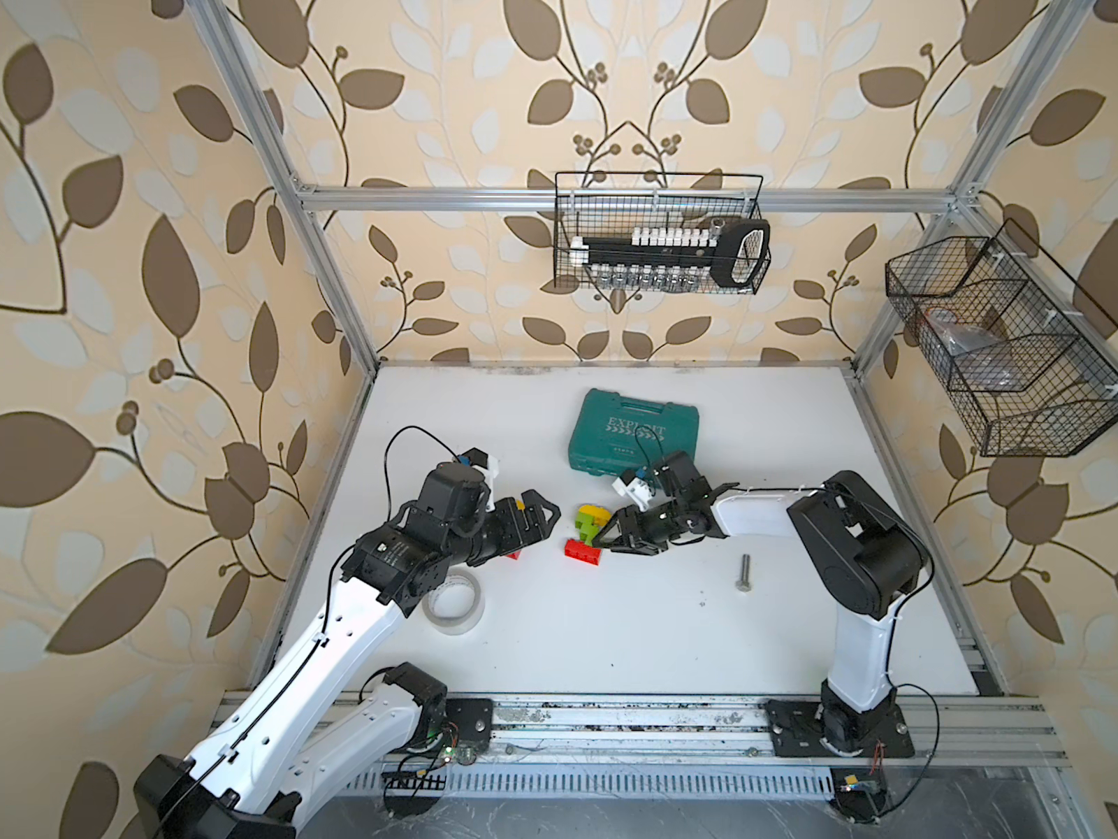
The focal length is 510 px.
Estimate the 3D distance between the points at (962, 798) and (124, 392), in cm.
120.4
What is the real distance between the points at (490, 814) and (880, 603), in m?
0.578
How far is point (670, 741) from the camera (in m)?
0.747
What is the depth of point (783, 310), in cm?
113.3
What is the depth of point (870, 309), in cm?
114.1
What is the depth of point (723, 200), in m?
0.915
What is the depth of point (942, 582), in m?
0.922
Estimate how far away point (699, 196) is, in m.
0.913
